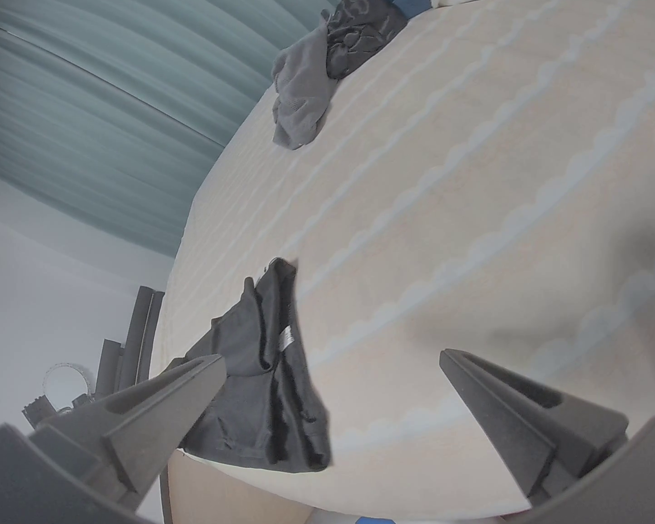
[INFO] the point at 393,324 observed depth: 168mm
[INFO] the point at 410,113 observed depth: 216mm
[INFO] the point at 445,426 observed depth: 117mm
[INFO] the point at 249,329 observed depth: 291mm
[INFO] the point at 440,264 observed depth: 155mm
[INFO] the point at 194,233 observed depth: 936mm
